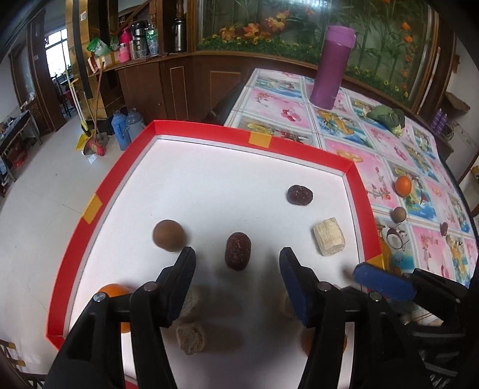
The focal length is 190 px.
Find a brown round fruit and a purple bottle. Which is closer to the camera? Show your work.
Brown round fruit: pixel (168, 234), depth ≈ 12.3 cm
Purple bottle: pixel (326, 88), depth ≈ 33.2 cm
Comparison: 12.3 < 33.2
Answer: brown round fruit
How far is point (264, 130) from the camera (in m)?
0.270
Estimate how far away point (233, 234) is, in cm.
13.9
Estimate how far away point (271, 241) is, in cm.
15.4
